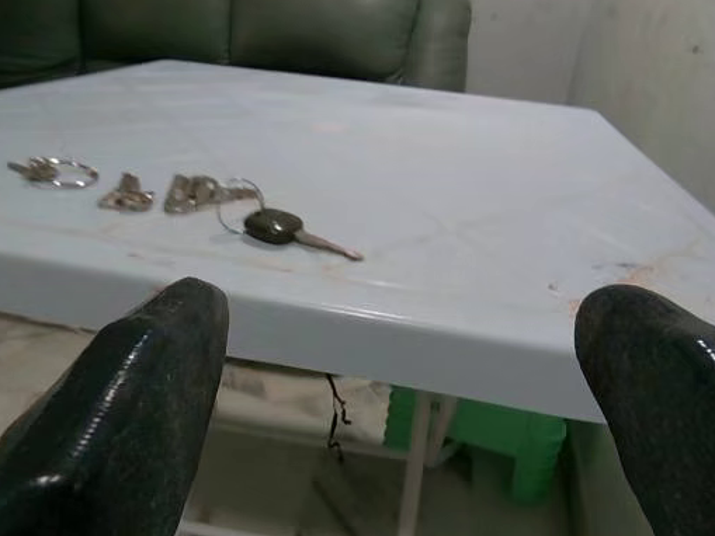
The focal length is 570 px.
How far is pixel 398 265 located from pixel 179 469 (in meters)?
0.27

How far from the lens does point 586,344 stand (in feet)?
0.33

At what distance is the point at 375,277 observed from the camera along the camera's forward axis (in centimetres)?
32.6

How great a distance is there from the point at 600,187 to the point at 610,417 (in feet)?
1.64

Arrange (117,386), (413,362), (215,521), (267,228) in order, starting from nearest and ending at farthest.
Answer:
(117,386) < (413,362) < (267,228) < (215,521)

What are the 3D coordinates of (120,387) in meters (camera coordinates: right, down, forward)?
(-0.027, 0.014, 0.065)

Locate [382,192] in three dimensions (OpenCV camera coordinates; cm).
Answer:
(2.1, -6.0, 45.9)

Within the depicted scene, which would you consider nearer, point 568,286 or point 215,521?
point 568,286

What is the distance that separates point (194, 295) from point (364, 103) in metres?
0.76

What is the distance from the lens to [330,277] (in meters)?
0.32

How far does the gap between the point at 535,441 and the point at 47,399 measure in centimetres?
107.0

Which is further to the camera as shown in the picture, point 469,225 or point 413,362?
point 469,225

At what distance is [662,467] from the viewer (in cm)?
7.6

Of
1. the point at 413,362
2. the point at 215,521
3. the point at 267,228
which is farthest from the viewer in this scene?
the point at 215,521

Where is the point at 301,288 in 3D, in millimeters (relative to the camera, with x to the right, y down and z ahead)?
(-30, 11, 308)

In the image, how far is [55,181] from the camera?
41.2 cm

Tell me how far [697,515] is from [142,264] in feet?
0.97

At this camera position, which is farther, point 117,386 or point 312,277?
point 312,277

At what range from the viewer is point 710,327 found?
0.07 metres

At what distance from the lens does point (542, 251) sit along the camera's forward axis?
37.9 centimetres

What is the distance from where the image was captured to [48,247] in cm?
32.3

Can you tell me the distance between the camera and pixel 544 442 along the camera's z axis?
3.359ft

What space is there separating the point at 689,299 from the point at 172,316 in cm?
33.6
